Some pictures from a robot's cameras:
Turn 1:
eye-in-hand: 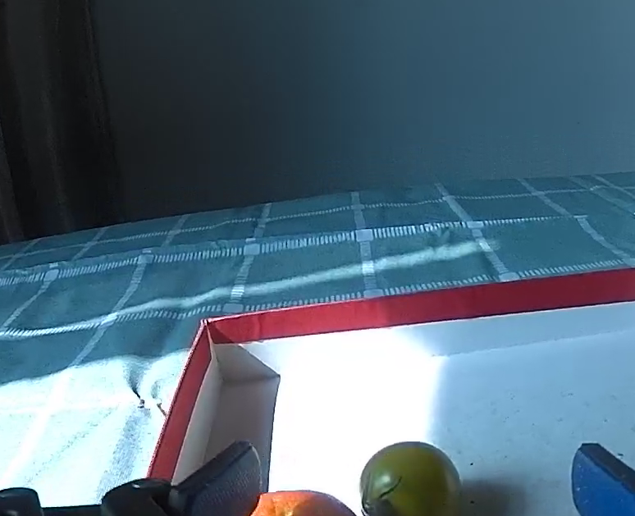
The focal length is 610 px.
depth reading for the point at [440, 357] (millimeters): 298
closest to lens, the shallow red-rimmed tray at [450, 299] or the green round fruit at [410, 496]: green round fruit
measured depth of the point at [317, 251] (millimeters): 479
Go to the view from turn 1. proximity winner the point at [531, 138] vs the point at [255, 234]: point at [255, 234]
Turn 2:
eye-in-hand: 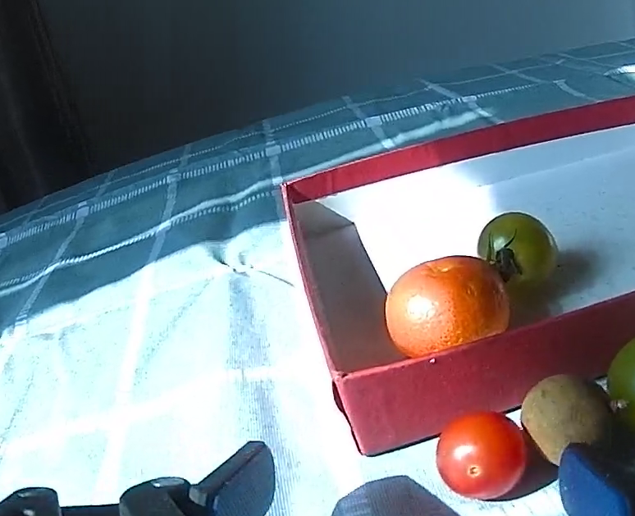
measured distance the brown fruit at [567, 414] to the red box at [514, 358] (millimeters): 30
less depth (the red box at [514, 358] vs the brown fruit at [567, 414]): brown fruit
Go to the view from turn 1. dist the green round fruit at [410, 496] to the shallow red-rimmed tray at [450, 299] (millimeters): 139
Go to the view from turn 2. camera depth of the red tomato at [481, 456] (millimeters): 153
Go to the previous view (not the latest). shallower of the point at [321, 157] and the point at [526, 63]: point at [526, 63]
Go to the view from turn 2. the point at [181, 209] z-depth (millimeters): 459
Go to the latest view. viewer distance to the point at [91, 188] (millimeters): 629
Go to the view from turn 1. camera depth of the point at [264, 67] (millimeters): 1181
